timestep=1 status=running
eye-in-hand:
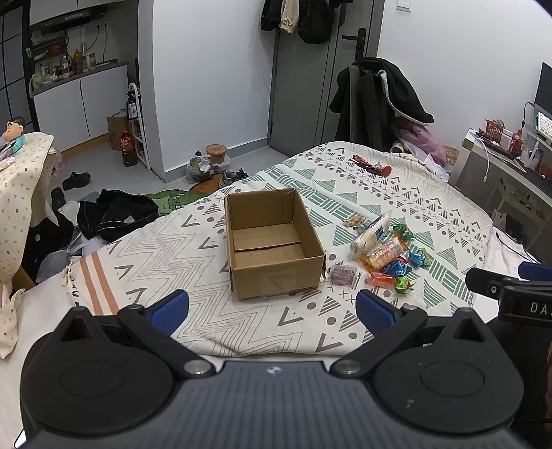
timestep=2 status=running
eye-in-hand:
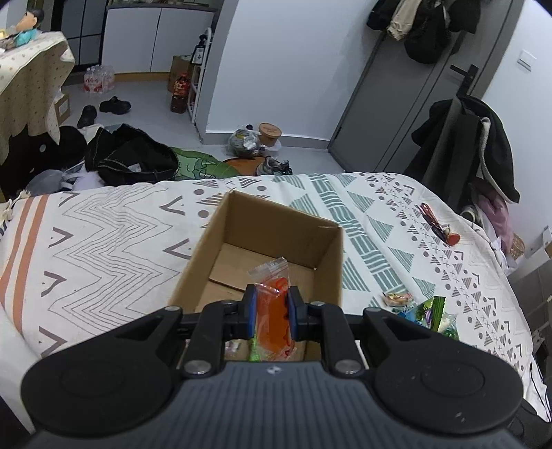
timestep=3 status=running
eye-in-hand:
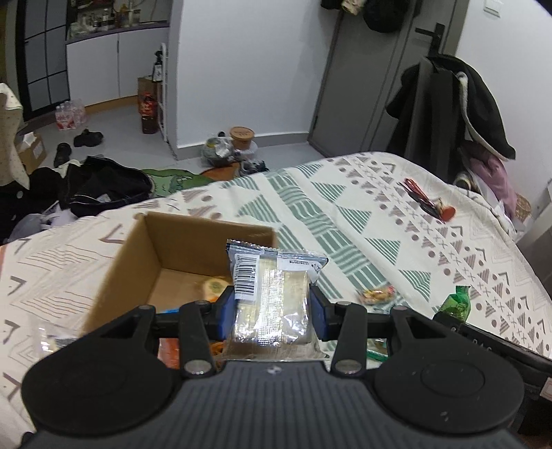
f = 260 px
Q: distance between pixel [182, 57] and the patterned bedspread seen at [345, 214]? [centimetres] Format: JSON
{"result_cm": 105.3}
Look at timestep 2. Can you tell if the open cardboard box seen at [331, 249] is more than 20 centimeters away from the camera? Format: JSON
{"result": true}
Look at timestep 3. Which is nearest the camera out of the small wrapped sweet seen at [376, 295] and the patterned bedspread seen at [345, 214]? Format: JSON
{"result": "small wrapped sweet"}
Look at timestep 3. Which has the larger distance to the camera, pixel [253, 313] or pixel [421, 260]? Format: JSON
{"result": "pixel [421, 260]"}
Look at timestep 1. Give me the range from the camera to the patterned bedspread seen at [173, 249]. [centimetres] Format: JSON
{"result_cm": 50.8}
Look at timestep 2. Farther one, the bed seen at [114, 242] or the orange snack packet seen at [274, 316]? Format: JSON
{"result": "bed"}
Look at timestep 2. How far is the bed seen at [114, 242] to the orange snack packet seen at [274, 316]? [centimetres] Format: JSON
{"result_cm": 28.1}
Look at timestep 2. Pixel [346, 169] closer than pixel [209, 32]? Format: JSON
{"result": false}
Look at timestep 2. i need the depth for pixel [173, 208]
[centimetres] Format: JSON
{"result_cm": 37.9}
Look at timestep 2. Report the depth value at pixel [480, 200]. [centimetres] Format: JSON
{"result_cm": 70.2}
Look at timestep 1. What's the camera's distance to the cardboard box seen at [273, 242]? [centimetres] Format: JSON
{"result_cm": 53.7}
